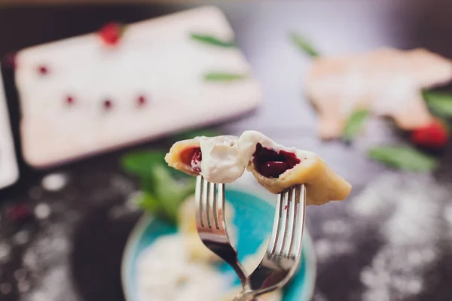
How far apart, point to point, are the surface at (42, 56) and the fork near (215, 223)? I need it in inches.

13.0 in

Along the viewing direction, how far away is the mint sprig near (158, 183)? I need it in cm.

52.8 cm from the camera.

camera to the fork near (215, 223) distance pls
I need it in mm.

Somewhere near 428 mm.

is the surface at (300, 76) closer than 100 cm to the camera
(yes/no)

yes

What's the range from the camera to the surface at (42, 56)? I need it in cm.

Depth: 68.3 cm.

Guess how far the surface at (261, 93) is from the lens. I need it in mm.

Looks like 633 mm.

